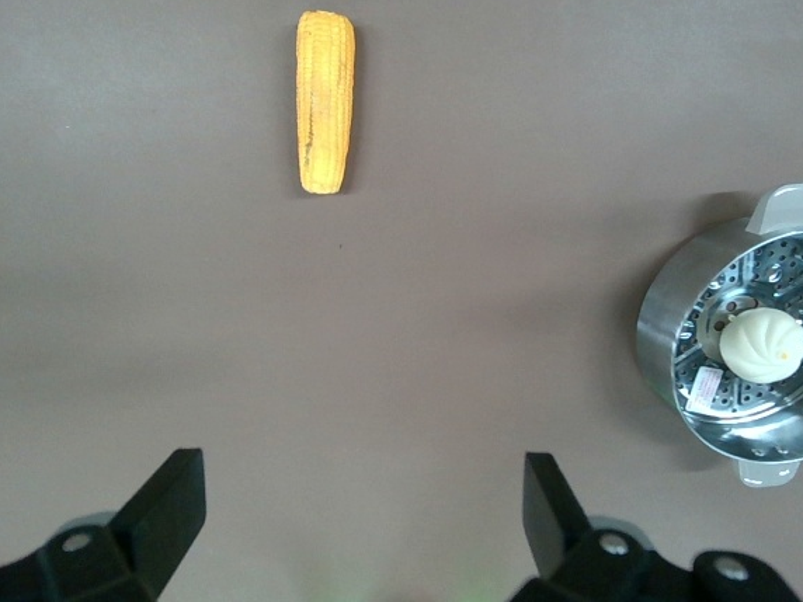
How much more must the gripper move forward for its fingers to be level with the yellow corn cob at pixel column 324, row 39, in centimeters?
About 31.0 centimeters.
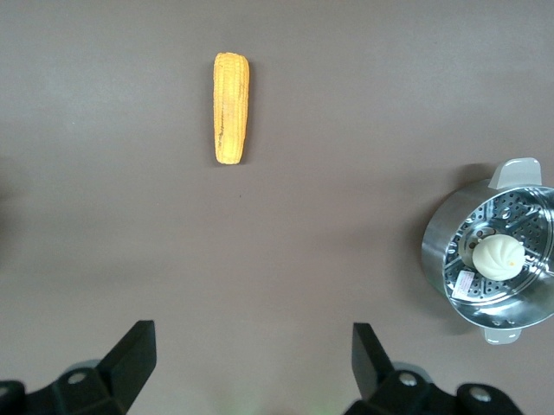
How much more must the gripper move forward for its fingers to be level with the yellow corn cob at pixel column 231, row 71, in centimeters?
About 31.5 centimeters.
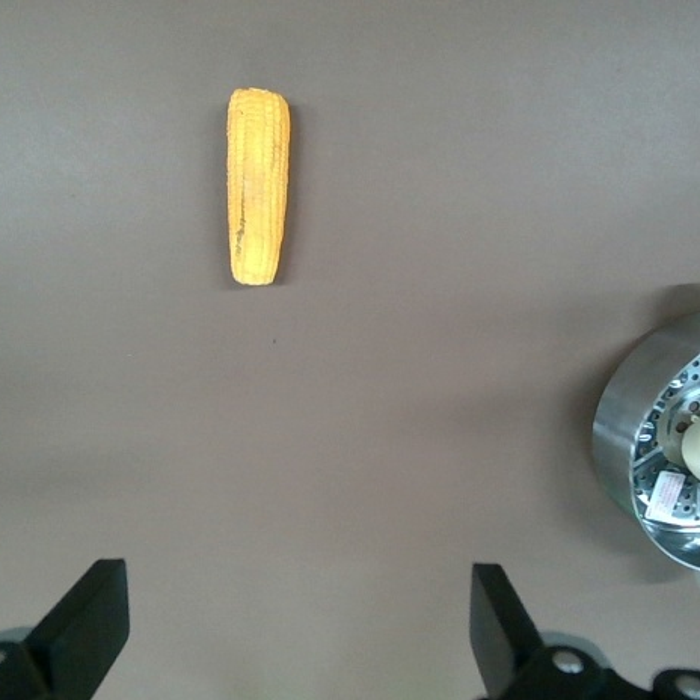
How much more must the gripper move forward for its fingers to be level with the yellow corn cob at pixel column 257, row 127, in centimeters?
About 31.0 centimeters.
